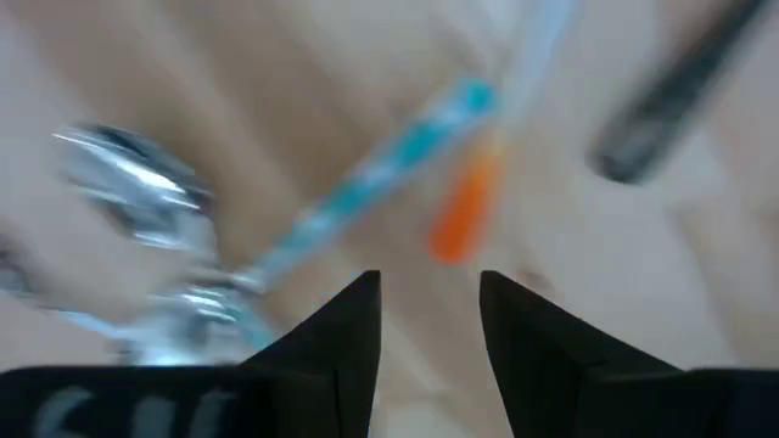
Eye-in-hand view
Move the end effector until it points at the orange handle located at [461, 219] — how far in each direction, sideways and vertical, in millimeters? Leave out the unit. Use signs: + is right and down.
Answer: [14, -6]
What's the sideways correction so the jaws line up with the blue-handled spoon located at [402, 170], in millimeters? Leave out the unit. Use signs: + is right.
Answer: -8
To get the blue-handled spoon located at [402, 170] straight ahead of the gripper, up or down in its camera view?
Answer: up
How far is the blue-handled spoon located at [402, 170] in front of your fingers, counting only the direction they point, in millimeters? Leave out the unit.
Answer: 39
By how much should the gripper move forward to bring its tips level with the orange handle located at [461, 219], in millimeters? Leave out the unit.
Answer: 40
